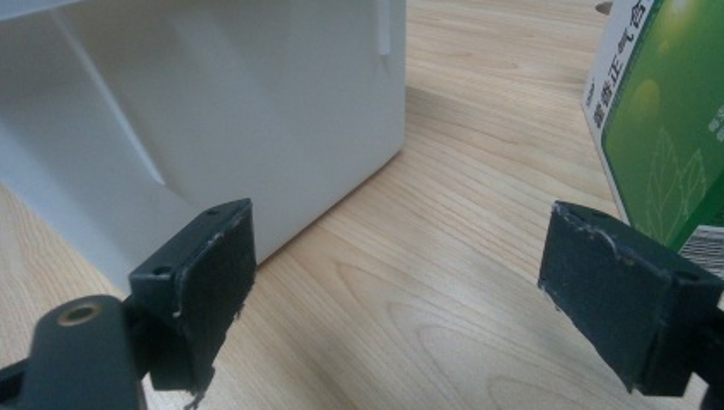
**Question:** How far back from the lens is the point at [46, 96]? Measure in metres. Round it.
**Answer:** Maybe 0.09 m.

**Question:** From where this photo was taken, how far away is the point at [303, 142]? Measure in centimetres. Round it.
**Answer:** Roughly 15 cm.

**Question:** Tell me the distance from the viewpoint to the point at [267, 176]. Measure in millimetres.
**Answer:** Roughly 148 mm.

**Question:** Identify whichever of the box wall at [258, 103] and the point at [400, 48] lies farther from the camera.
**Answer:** The point at [400, 48] is deeper.

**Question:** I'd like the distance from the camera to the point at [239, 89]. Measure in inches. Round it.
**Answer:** Approximately 5 in.

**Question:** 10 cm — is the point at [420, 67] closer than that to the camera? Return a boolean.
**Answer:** False

